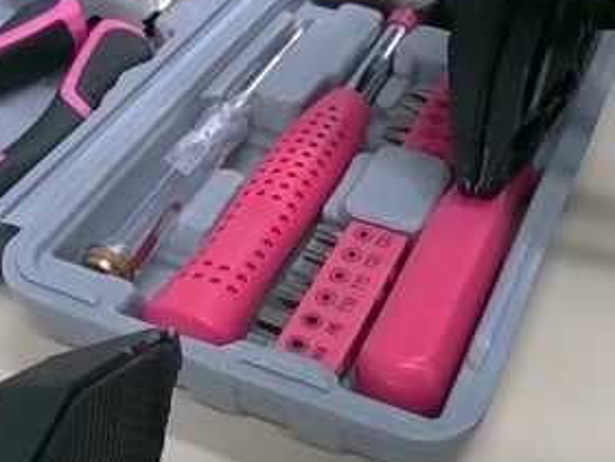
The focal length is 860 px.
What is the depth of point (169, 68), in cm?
26.0
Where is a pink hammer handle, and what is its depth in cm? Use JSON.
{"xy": [416, 342], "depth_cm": 19.3}
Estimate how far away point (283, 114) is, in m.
0.251
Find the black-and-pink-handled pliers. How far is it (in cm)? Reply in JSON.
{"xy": [95, 36], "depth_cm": 26.2}
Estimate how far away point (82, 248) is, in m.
0.212
